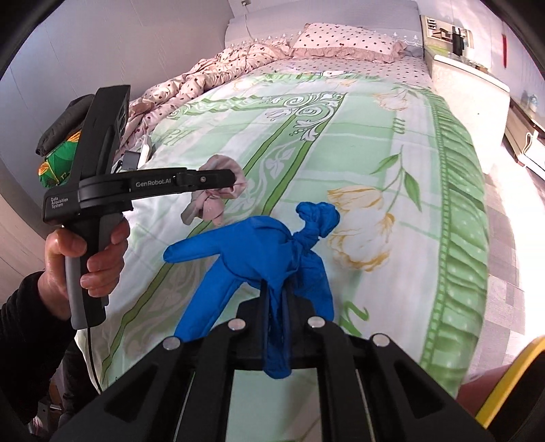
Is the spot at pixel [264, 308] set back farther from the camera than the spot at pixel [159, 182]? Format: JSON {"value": false}
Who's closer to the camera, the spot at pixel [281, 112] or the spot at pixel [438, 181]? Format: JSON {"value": "spot at pixel [438, 181]"}
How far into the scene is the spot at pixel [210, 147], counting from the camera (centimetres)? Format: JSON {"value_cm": 43.0}
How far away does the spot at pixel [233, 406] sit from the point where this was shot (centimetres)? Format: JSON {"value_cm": 13.3}
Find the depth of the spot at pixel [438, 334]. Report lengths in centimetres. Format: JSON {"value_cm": 12.4}
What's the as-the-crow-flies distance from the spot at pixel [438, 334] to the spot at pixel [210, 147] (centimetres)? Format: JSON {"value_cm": 50.3}
